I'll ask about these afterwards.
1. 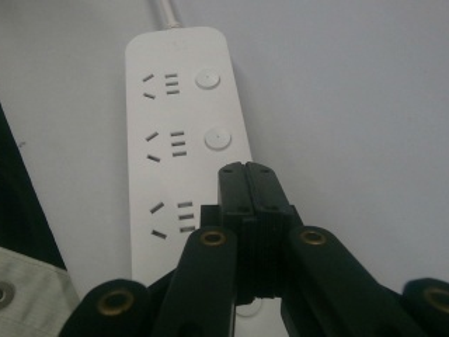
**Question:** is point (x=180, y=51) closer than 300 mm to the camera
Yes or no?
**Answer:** yes

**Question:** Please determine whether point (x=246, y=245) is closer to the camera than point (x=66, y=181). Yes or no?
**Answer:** yes

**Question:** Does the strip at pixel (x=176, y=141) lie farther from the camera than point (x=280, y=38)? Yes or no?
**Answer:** no

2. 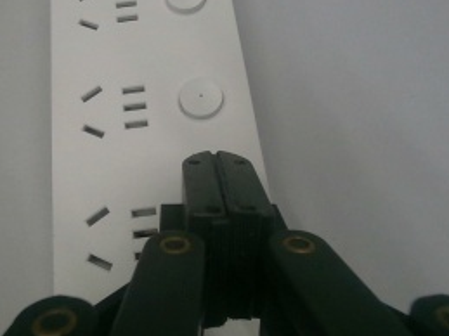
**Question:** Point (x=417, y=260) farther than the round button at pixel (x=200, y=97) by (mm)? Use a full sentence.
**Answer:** Relative to the camera, point (x=417, y=260) is deeper than the round button at pixel (x=200, y=97) by 24 mm.

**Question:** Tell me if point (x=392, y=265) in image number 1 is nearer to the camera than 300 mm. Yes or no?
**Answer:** yes

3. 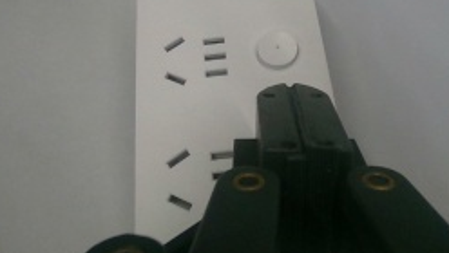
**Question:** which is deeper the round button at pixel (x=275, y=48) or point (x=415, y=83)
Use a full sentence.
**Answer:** Comparing point (x=415, y=83) and the round button at pixel (x=275, y=48), the more distant object is point (x=415, y=83).

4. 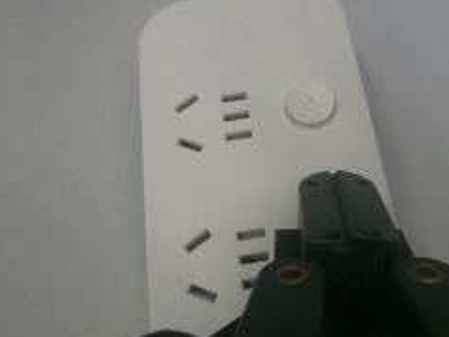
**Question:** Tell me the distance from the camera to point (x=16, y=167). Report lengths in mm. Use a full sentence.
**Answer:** Point (x=16, y=167) is at a depth of 166 mm.

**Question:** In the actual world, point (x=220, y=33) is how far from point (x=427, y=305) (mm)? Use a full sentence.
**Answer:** The 3D distance between point (x=220, y=33) and point (x=427, y=305) comes to 106 mm.

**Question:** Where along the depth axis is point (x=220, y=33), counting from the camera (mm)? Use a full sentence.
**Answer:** From the lens, point (x=220, y=33) is about 135 mm away.

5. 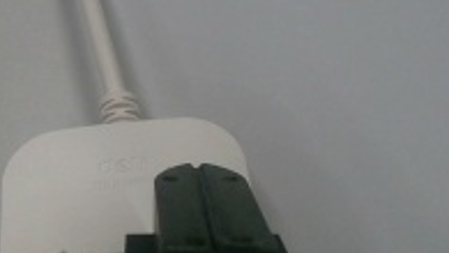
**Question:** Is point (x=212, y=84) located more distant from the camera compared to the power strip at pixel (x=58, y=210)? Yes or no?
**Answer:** yes

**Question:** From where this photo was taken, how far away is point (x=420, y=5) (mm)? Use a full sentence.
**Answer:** The camera is separated from point (x=420, y=5) by 224 mm.

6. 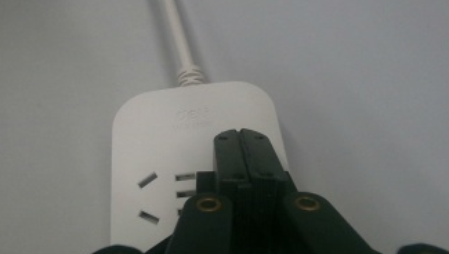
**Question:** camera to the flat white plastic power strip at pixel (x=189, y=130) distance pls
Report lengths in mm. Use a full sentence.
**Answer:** Looking through the camera, the flat white plastic power strip at pixel (x=189, y=130) is about 120 mm away.

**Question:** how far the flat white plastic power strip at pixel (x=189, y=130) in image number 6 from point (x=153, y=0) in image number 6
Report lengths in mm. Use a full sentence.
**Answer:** The distance separating the flat white plastic power strip at pixel (x=189, y=130) in image number 6 and point (x=153, y=0) in image number 6 is roughly 115 mm.

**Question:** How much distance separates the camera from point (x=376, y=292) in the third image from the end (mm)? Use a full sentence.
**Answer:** Point (x=376, y=292) in the third image from the end is at a depth of 69 mm.

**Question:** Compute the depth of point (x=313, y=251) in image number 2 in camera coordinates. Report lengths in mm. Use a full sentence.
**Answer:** As far as I can tell, point (x=313, y=251) in image number 2 is 70 mm from the camera.

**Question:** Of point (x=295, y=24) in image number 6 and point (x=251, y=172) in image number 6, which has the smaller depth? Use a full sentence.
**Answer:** Of point (x=251, y=172) in image number 6 and point (x=295, y=24) in image number 6, the one nearer the lens is point (x=251, y=172) in image number 6.

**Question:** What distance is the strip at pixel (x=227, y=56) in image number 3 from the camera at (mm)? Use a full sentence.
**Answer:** The distance from the camera to the strip at pixel (x=227, y=56) in image number 3 is 139 mm.

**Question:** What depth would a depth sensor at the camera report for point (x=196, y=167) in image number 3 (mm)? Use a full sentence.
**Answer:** Point (x=196, y=167) in image number 3 lies at roughly 128 mm from the camera.

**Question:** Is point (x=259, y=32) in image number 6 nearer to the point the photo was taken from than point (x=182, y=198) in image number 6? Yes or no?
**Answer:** no

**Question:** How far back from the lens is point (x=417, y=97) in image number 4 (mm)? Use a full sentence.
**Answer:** Measured from the camera, point (x=417, y=97) in image number 4 is 149 mm away.

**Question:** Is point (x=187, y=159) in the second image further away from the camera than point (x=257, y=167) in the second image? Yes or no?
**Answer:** no

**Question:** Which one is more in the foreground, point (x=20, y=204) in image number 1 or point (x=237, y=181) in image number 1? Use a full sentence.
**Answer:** Point (x=20, y=204) in image number 1 and point (x=237, y=181) in image number 1 differ in depth, and the closer of them is point (x=237, y=181) in image number 1.

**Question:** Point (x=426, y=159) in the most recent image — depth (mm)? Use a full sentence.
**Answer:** From the lens, point (x=426, y=159) in the most recent image is about 149 mm away.

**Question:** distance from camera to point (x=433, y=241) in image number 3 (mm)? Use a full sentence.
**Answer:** The range from the camera to point (x=433, y=241) in image number 3 is 55 mm.

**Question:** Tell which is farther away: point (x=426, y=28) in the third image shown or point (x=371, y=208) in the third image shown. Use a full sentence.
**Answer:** In terms of distance to the camera, between point (x=426, y=28) in the third image shown and point (x=371, y=208) in the third image shown the larger belongs to point (x=426, y=28) in the third image shown.

